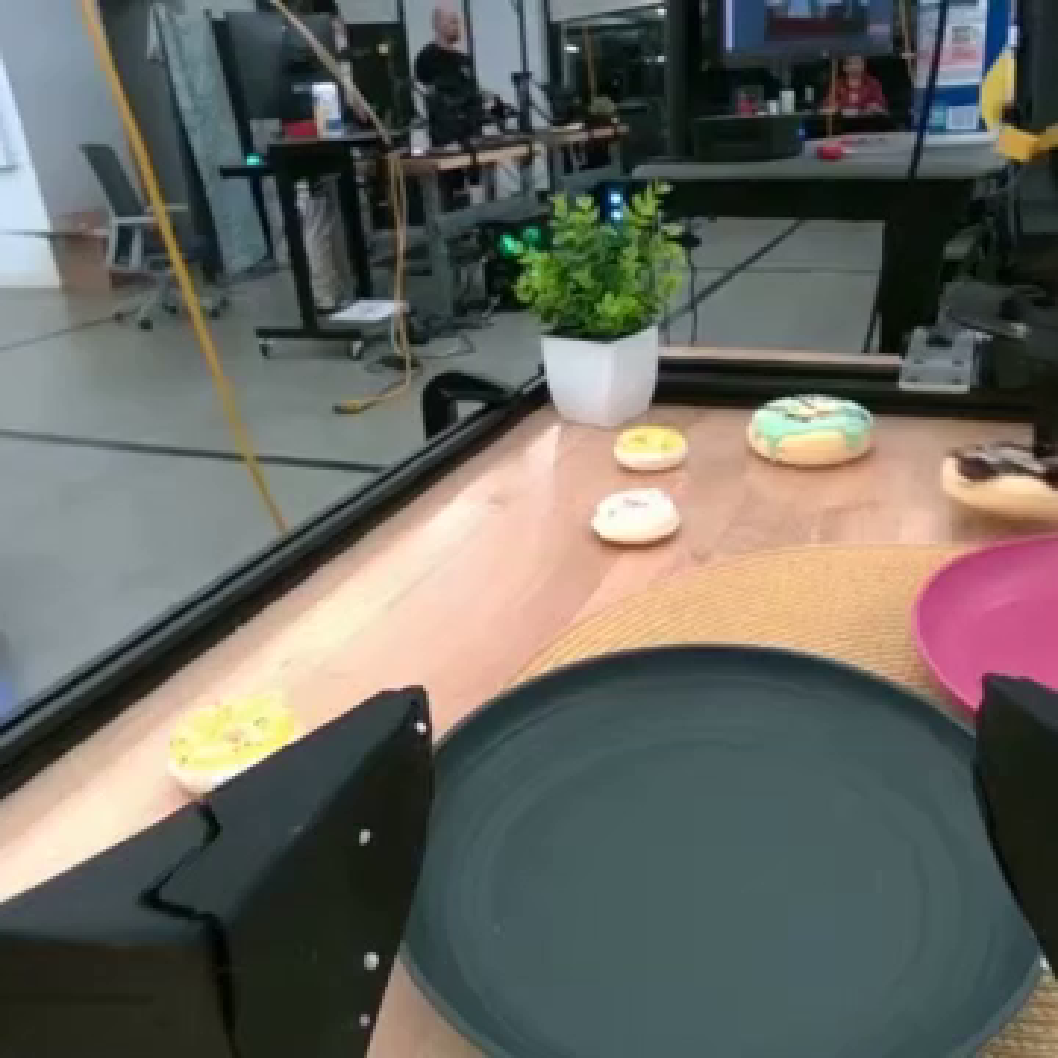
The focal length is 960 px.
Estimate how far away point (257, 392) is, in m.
4.065
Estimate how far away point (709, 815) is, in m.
0.319
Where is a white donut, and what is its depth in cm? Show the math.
Position in the image: (636, 515)
Edge pixels: (595, 517), (677, 517)
Span in pixels = 677 - 595 = 82 px
Physical span: about 4.7 cm
Depth = focal length * physical span / span in pixels = 960 * 4.7 / 82 = 55.0 cm
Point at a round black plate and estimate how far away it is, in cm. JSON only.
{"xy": [712, 886], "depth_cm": 29.0}
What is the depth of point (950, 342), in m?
0.797
